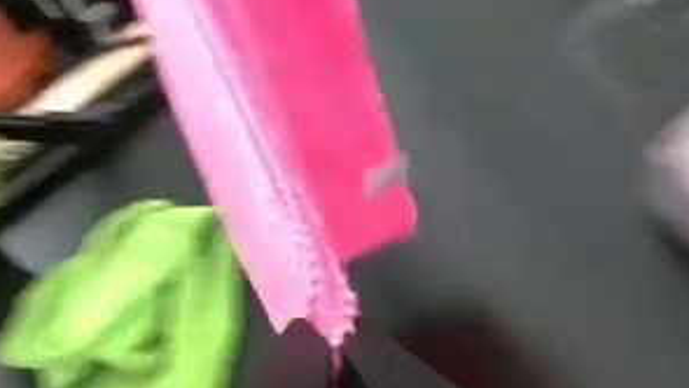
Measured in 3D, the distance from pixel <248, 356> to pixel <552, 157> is twenty-two centimetres.
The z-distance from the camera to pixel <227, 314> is fifty centimetres.
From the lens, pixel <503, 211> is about forty-six centimetres away.
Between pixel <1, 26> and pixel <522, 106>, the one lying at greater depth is pixel <1, 26>.
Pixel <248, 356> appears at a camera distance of forty-eight centimetres.
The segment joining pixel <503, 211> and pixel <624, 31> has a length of fifteen centimetres.
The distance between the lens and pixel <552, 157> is forty-seven centimetres.
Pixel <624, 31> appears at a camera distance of fifty-one centimetres.
